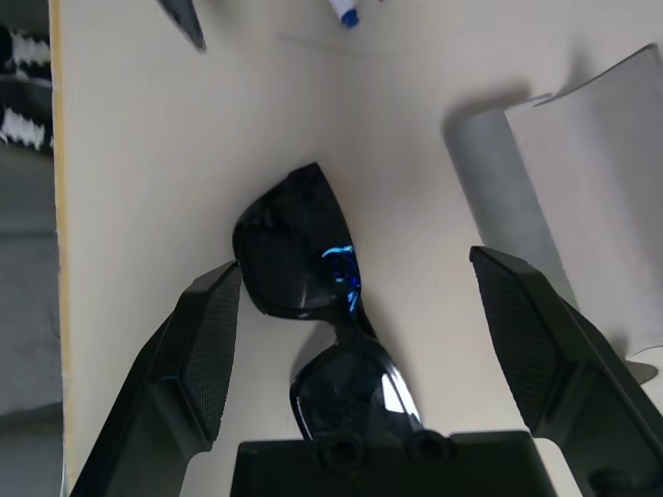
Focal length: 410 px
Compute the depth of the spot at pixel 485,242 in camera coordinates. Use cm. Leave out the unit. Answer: 21.4
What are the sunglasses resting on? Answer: The sunglasses are resting on a pale tabletop.
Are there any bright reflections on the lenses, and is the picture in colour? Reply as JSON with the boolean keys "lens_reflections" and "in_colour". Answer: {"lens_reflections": true, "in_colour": true}
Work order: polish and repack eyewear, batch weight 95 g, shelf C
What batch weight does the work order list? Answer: 95 g
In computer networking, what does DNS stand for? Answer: Domain Name System
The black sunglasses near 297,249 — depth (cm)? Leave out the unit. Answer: 19.1
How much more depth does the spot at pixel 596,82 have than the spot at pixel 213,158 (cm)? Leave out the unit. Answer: 3.3
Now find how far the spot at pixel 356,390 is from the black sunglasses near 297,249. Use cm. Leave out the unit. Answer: 7.0
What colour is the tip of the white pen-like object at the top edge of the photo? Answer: Blue
